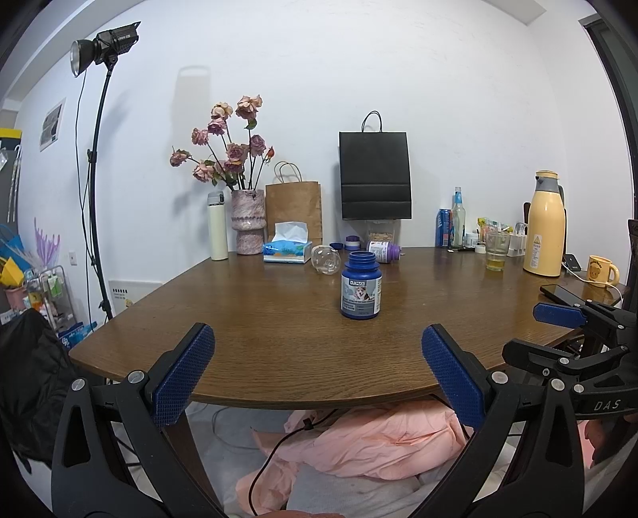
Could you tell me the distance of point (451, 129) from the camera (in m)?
0.884

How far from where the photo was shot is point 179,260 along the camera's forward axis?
0.981 m

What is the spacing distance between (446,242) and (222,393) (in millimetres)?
991

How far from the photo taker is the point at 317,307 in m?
0.415

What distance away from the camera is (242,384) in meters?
0.219

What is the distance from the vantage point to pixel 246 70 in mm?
818

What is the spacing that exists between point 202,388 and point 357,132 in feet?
2.802

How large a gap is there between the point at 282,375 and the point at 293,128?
903mm

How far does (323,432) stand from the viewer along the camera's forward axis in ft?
0.865

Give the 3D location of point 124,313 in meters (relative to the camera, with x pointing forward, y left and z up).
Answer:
(0.347, 0.365, -0.114)

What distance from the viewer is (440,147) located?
90.3 cm

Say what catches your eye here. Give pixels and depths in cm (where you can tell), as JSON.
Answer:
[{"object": "brown table", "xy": [259, 339], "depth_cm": 31.2}, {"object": "purple bottle", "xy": [384, 251], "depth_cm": 68.9}, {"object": "clear glass cup", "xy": [326, 259]}, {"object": "open blue bottle", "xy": [361, 286], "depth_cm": 35.3}]

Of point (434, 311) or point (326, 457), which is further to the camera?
point (434, 311)

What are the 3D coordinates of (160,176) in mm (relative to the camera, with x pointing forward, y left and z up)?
(902, 704, 346)

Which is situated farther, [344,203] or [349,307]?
[344,203]

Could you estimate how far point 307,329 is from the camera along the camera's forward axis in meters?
0.342

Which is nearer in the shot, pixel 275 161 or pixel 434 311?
pixel 434 311

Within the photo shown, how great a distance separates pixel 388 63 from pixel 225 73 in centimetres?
73.1
